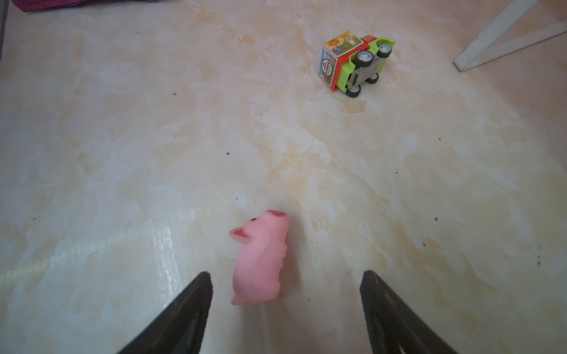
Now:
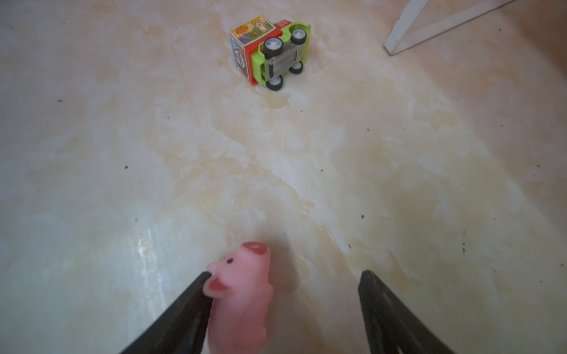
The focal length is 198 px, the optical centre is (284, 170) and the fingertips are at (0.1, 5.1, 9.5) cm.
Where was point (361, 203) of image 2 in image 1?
[434, 207]
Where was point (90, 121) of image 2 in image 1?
[198, 112]
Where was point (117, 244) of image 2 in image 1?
[222, 217]
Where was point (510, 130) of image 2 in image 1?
out of view
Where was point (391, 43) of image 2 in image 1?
[463, 60]
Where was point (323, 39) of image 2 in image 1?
[395, 53]
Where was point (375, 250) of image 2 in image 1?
[448, 251]
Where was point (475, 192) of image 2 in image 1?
[550, 208]
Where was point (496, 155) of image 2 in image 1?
out of view
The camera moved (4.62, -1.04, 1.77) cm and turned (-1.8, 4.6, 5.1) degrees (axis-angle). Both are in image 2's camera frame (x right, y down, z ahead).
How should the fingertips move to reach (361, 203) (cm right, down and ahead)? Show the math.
Match in image 1: (434, 207)
Lens distortion: small
Without the rotation = (434, 207) rotated by (1.8, -4.6, -5.1) degrees = (412, 187)
Disparity in x = 412 - 361 = 51 px
Pixels from centre = 412 - 284 = 128 px
Depth = (focal length * move right - pixels from centre * move ahead) / disparity = (198 * 4.62 - 128 * 1.77) / 51 = (914.76 - 226.56) / 51 = 688.2 / 51 = 13.5 cm
Right of the camera: about 5.2 cm
Down from the camera: about 2.1 cm
Offset = (right, down, depth) - fingertips = (5.2, 2.1, 13.5) - (0.1, 5.1, 9.5) = (5.1, -3.0, 4.0) cm
Between the fingers? no
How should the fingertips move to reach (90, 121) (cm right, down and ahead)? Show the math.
Match in image 1: (198, 112)
Lens distortion: small
Without the rotation = (198, 112) rotated by (1.8, -4.6, -5.1) degrees = (172, 112)
Disparity in x = 172 - 90 = 82 px
Pixels from centre = 172 - 284 = -112 px
Depth = (focal length * move right - pixels from centre * move ahead) / disparity = (198 * 4.62 - (-112) * 1.77) / 82 = (914.76 - (-198.24)) / 82 = 1113 / 82 = 13.6 cm
Right of the camera: about -13.3 cm
Down from the camera: about -3.1 cm
Offset = (right, down, depth) - fingertips = (-13.3, -3.1, 13.6) - (0.1, 5.1, 9.5) = (-13.4, -8.2, 4.1) cm
Between the fingers? no
